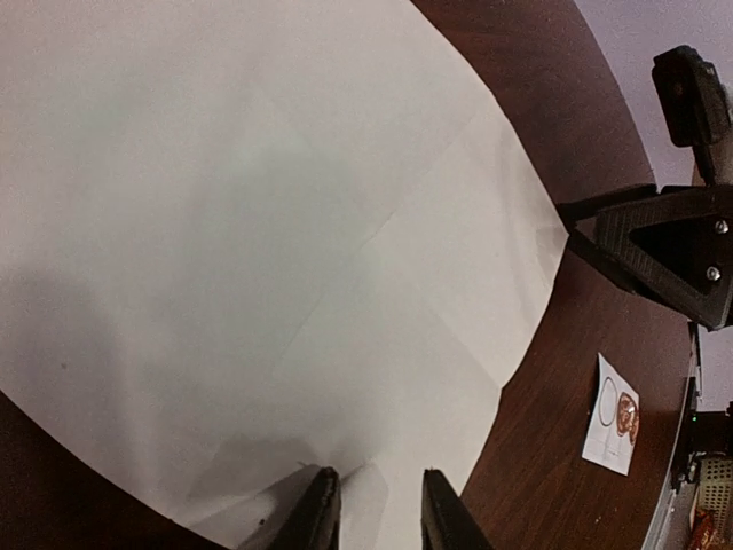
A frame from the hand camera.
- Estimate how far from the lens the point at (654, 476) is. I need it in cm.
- about 30.5 cm
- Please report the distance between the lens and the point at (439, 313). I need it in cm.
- about 12.8 cm
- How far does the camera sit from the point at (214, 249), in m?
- about 0.085 m
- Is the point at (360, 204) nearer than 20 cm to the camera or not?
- yes
